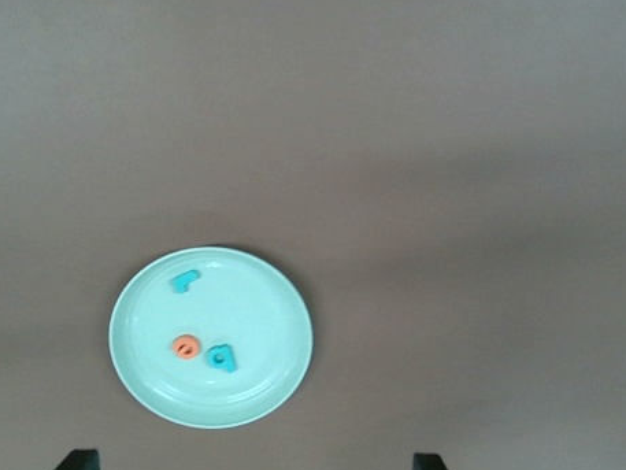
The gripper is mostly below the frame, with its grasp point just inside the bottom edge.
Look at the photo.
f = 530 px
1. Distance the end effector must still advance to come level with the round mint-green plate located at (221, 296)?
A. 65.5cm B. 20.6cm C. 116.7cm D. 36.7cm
D
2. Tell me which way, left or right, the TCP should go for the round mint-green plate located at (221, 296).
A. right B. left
B
